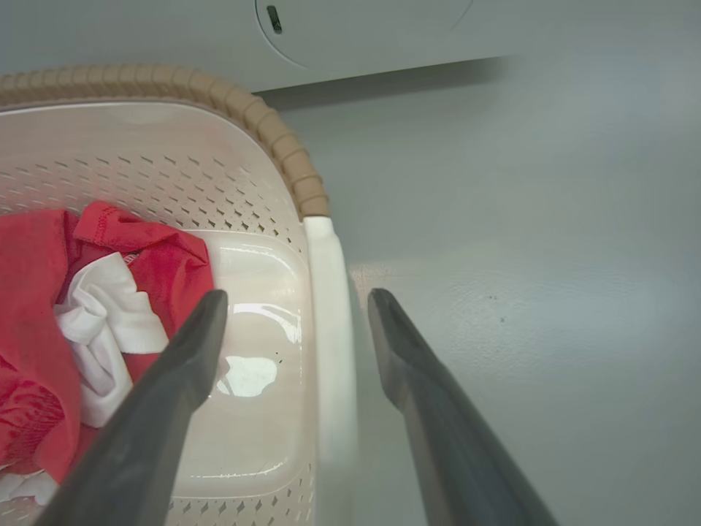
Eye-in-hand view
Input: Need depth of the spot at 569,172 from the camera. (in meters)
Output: 0.222
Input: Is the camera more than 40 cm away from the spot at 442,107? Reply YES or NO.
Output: NO
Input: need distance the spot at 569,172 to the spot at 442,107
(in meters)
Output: 0.084
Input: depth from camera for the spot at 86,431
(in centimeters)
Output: 15.9
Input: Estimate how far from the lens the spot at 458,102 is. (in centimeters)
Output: 24.1
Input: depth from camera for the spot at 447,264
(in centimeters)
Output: 22.2
